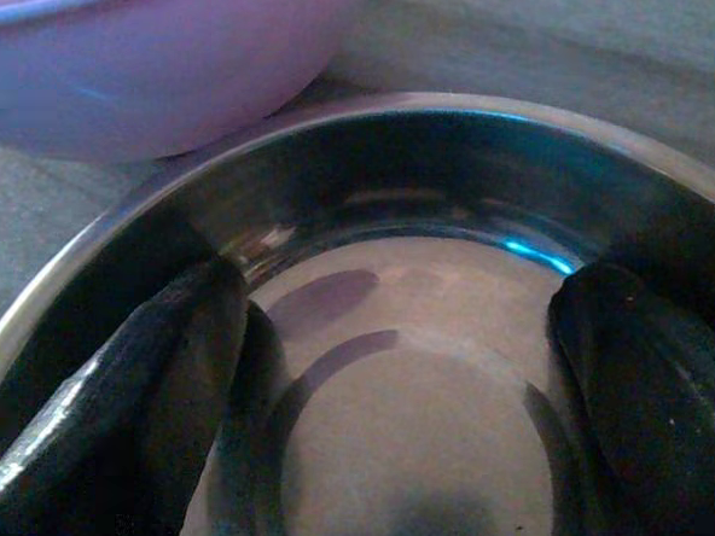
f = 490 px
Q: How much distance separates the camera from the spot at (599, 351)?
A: 3.1 inches
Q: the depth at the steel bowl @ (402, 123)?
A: 3.6 inches
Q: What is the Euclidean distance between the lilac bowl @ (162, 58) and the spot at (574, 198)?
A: 3.1 inches
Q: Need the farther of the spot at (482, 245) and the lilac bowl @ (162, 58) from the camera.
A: the spot at (482, 245)
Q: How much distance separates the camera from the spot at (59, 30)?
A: 2.7 inches
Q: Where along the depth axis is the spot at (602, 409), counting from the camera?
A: 3.1 inches
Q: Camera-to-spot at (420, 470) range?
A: 3.5 inches
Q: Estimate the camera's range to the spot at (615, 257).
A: 3.8 inches
